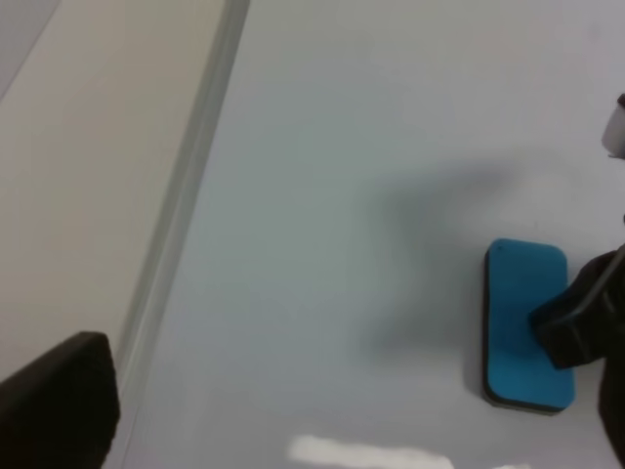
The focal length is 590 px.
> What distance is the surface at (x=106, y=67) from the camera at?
approximately 0.480 m
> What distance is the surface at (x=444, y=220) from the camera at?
approximately 0.397 m
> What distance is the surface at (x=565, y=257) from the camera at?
approximately 0.382 m
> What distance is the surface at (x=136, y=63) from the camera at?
approximately 0.484 m
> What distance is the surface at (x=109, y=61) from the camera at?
approximately 0.485 m
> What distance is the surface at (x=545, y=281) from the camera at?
approximately 0.356 m
